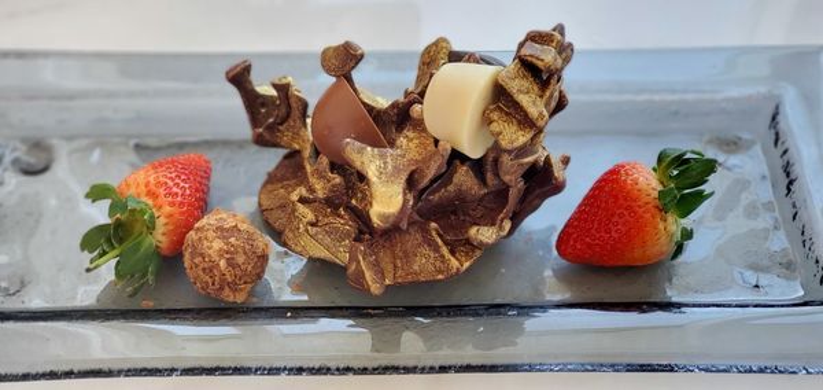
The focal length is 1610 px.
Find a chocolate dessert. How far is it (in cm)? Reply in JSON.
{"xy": [410, 159], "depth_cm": 44.1}
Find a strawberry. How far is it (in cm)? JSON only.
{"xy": [638, 212], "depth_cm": 46.0}
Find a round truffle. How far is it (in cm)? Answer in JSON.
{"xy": [225, 256], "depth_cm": 45.6}
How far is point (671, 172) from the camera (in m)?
0.463
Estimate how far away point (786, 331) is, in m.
0.455
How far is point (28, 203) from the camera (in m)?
0.513
